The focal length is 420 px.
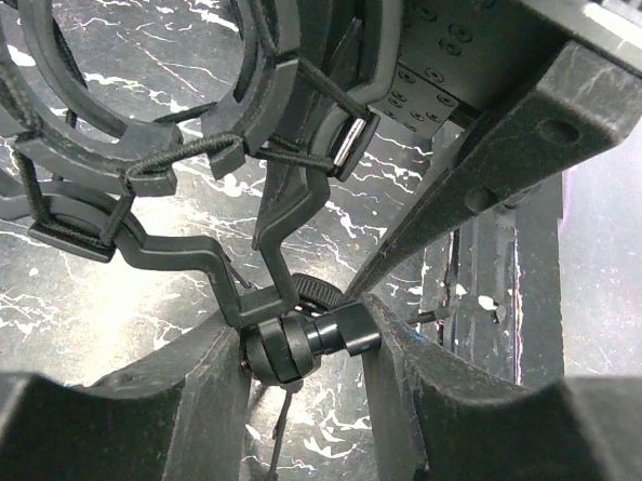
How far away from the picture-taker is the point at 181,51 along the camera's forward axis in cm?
36.5

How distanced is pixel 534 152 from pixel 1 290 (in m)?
0.309

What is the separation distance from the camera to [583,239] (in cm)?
45.8

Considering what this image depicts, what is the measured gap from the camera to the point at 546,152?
0.100m

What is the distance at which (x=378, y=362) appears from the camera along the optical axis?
0.275 feet

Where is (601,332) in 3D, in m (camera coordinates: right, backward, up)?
(0.282, -0.424, -0.093)

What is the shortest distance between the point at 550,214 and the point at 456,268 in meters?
0.141

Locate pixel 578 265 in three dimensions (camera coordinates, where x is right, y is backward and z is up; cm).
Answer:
(26.9, -44.3, -2.6)

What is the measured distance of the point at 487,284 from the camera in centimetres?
39.8

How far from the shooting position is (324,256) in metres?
0.349

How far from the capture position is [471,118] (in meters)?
0.136

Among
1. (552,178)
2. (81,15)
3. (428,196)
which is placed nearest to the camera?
(428,196)

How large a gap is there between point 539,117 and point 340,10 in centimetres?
5.1

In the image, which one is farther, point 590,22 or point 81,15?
point 81,15

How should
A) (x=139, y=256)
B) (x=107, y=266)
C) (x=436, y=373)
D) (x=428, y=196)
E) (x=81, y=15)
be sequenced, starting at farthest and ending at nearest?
(x=81, y=15)
(x=107, y=266)
(x=428, y=196)
(x=139, y=256)
(x=436, y=373)

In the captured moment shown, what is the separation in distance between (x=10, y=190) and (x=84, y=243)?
0.68 inches

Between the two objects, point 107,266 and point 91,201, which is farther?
point 107,266

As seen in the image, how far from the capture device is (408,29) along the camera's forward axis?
0.113 meters

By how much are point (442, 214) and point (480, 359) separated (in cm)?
28.3

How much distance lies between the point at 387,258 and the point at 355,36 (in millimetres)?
76

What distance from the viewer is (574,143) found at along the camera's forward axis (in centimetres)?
9.3

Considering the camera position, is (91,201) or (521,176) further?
(521,176)

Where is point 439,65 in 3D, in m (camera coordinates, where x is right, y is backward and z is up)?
(0.033, -0.119, 0.049)
